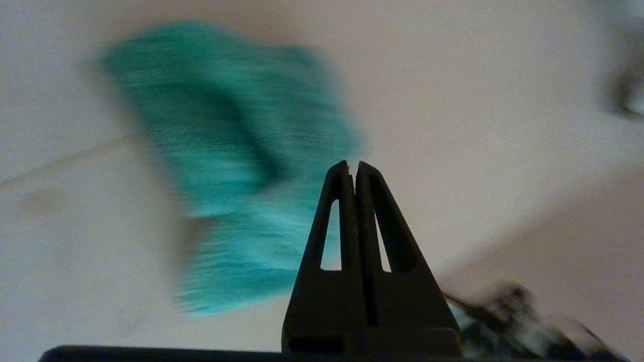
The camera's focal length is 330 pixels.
The camera is separated from the spot at pixel [280, 280] by 8.3in.
The distance between the camera and the spot at pixel [110, 58] comes out to 6.5in.
Along the camera's viewing axis, the spot at pixel [167, 137] is 7.1in out.
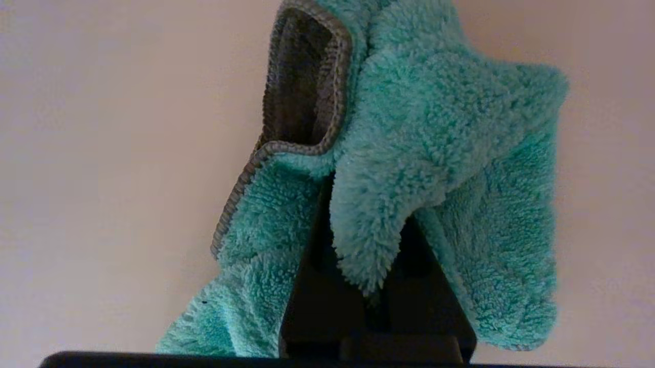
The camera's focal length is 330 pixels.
The camera is separated from the spot at pixel [305, 215] by 5.0in.
The distance between the camera and the spot at pixel [502, 218] comes out to 5.0in.
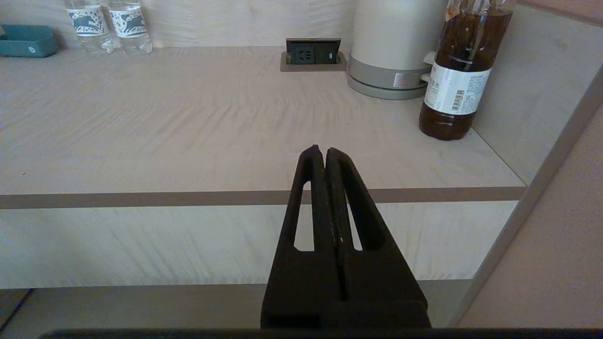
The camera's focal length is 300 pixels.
The camera is separated from the spot at pixel [216, 14] by 26.5in.
The distance between the camera and the spot at pixel [89, 181] comes out to 12.8in.
